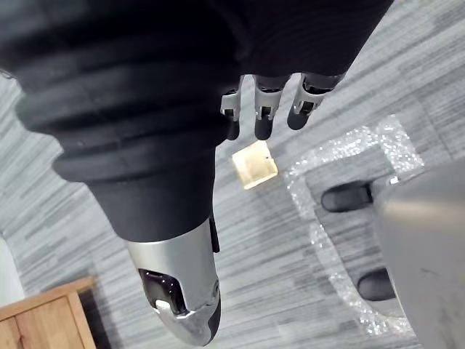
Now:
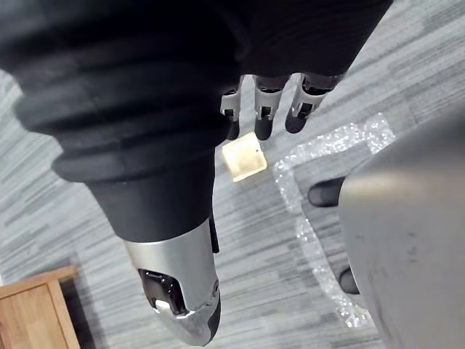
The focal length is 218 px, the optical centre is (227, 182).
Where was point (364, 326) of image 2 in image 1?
[385, 333]
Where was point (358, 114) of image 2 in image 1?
[370, 117]
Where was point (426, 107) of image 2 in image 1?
[441, 106]
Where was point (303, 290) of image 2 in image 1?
[320, 297]
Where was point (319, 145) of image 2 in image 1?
[330, 150]
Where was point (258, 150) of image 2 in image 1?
[268, 157]
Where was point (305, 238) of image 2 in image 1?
[320, 245]
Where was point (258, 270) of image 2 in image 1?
[273, 278]
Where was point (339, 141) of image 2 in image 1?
[351, 145]
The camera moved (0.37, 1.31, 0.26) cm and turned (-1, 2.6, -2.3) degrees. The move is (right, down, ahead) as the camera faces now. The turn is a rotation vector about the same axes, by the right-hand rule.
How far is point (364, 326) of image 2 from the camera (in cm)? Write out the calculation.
In image 1: (385, 333)
Lens distortion: small
Corrected for the turn = (385, 333) rotated by (1, -2.6, 2.3) degrees = (363, 329)
Parallax in y = 329 − 326 = 3 px, too small to triangulate
Depth ≈ 51.2 cm
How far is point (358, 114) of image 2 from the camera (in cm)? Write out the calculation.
In image 1: (370, 117)
Lens distortion: small
Corrected for the turn = (370, 117) rotated by (1, -2.6, 2.3) degrees = (359, 120)
Parallax in y = 120 − 114 = 6 px, too small to triangulate
Depth ≈ 52.7 cm
